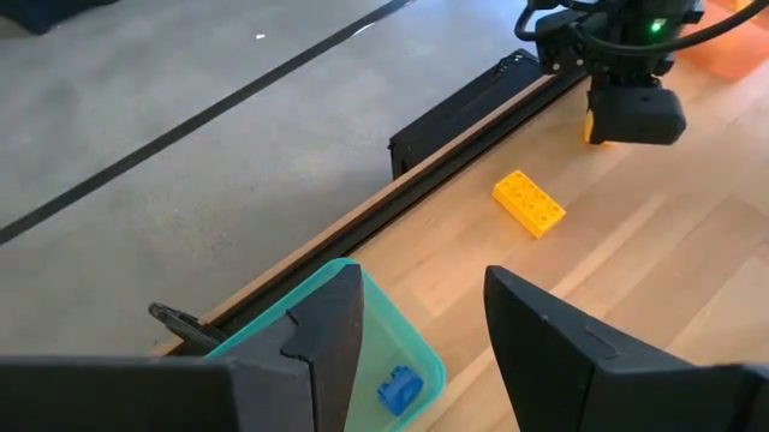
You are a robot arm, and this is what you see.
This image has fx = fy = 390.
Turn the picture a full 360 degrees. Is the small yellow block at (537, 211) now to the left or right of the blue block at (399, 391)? right
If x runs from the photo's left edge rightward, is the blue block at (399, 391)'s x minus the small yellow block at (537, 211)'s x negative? yes
